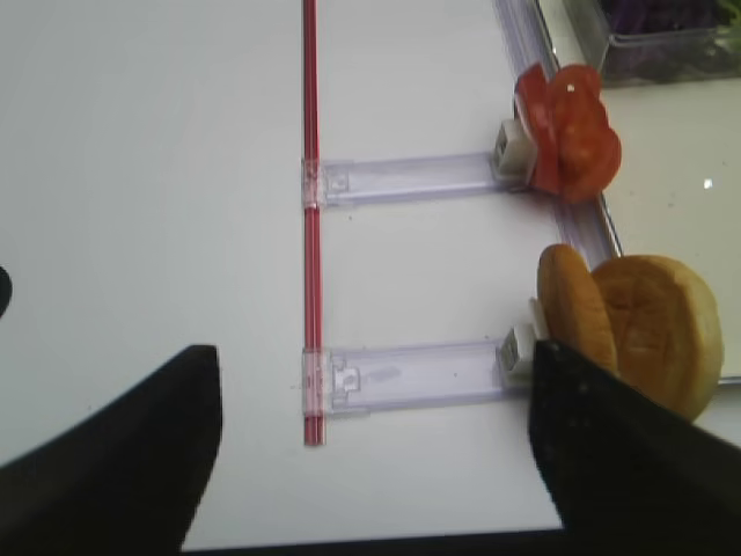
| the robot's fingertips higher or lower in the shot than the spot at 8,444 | higher |
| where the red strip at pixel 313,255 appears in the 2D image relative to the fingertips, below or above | above |
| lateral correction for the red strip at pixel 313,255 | left |
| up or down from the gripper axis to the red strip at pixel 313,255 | down |
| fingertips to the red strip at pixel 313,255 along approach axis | 24.0 centimeters |
